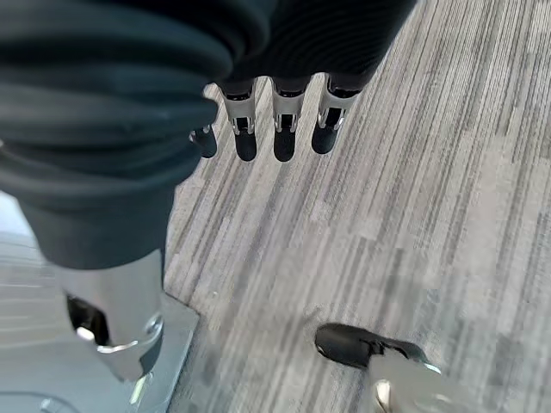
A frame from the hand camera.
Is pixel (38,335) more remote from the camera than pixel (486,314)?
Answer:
No.
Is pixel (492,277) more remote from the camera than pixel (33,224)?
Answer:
Yes.
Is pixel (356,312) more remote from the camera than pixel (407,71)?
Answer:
No.
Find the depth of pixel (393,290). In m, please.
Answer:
0.481
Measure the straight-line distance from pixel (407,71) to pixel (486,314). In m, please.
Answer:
0.477
